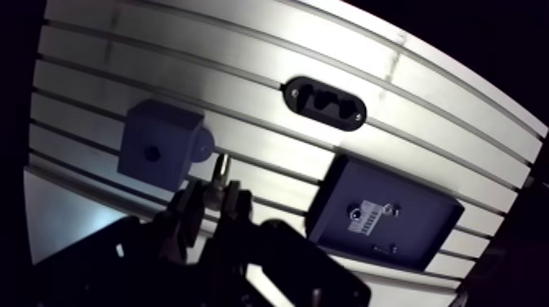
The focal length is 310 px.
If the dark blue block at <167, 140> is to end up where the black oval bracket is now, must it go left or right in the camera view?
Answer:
right
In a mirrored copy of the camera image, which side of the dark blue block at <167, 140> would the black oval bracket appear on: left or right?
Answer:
left
